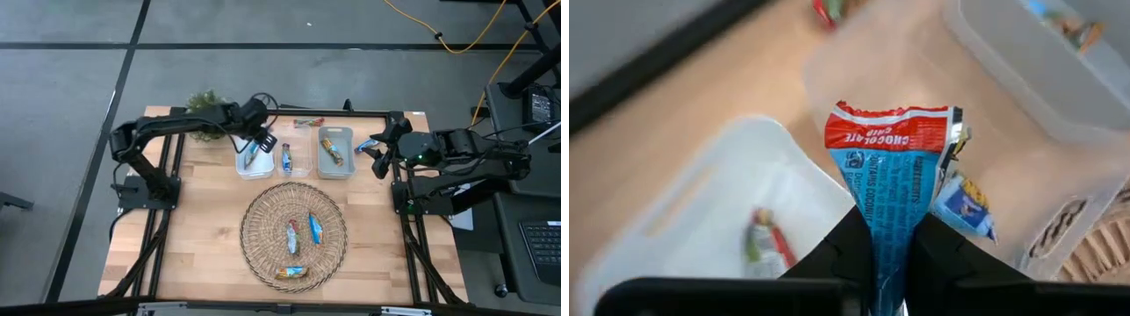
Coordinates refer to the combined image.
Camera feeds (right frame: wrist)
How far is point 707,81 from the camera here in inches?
10.08

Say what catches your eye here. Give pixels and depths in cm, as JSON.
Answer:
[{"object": "blue granola bar", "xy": [892, 189], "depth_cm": 7.6}]

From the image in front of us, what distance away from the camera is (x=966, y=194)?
0.823ft

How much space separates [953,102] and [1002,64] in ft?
0.174

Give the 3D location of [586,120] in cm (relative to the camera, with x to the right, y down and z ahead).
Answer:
(-19.5, -2.7, 23.1)

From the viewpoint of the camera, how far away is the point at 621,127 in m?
0.237

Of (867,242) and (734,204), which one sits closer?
(867,242)

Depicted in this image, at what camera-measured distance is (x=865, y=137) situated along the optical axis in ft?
0.266

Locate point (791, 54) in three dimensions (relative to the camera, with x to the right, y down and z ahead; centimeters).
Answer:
(-5.0, -8.9, 27.4)

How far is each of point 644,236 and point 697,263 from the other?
4.3 cm

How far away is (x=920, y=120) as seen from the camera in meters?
0.081

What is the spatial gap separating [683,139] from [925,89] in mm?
206

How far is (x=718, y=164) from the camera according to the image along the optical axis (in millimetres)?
193

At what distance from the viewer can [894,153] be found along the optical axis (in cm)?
7.8

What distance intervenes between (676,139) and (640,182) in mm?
39

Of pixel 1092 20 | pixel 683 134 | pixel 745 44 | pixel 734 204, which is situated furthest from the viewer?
pixel 1092 20

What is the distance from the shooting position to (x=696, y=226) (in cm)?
20.0

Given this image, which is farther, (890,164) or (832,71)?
(832,71)
